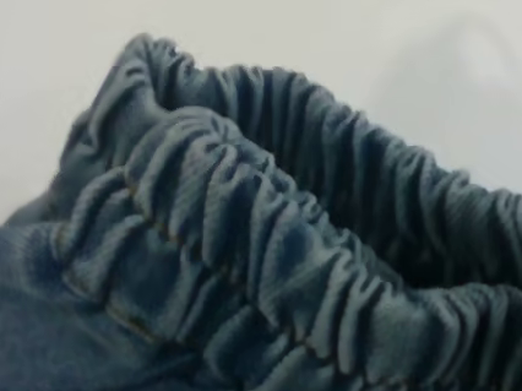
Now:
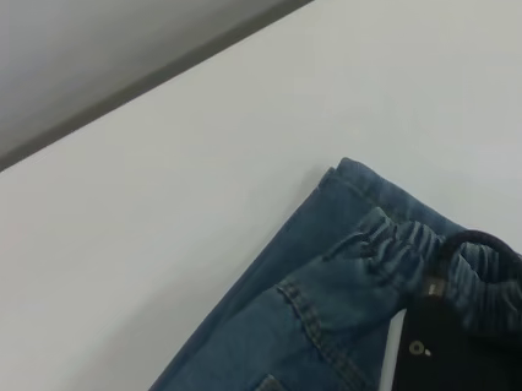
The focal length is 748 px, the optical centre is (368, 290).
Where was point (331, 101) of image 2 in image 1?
out of view
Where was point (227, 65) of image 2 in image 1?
out of view
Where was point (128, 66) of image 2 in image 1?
out of view
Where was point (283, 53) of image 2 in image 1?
out of view
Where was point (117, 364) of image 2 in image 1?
out of view
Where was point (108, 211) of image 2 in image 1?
out of view
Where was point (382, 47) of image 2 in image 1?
out of view
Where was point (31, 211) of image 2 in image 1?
out of view
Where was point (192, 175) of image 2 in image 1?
out of view
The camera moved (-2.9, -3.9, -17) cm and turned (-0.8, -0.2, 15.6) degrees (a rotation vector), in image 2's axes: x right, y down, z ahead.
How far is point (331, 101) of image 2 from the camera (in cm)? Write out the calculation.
Same point in image 1: out of view, so can't triangulate
Estimated depth: about 49.0 cm
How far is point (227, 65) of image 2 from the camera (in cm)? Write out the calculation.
Same point in image 1: out of view, so can't triangulate
Estimated depth: about 48.4 cm
